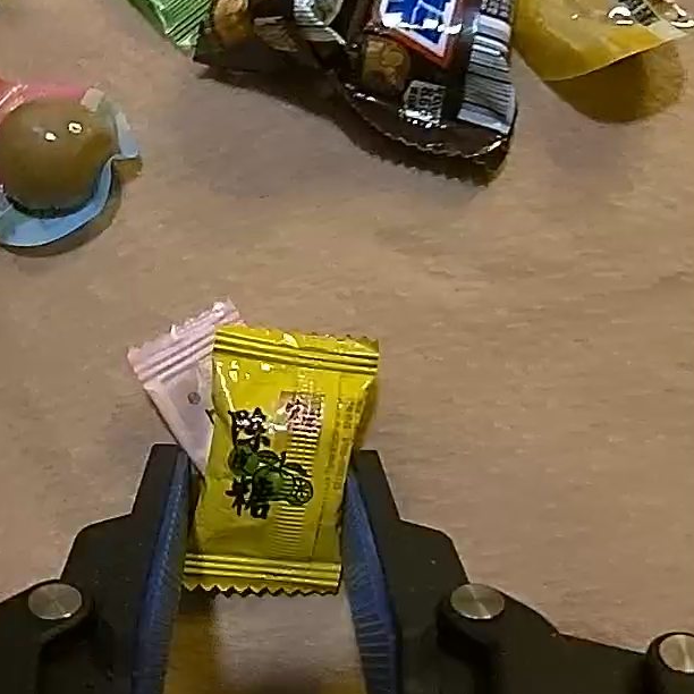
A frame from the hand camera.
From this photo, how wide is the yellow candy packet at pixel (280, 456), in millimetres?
24

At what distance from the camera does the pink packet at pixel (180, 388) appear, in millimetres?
131

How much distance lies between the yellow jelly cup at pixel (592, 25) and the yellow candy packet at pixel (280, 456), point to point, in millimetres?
107

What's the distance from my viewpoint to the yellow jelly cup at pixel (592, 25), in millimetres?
126

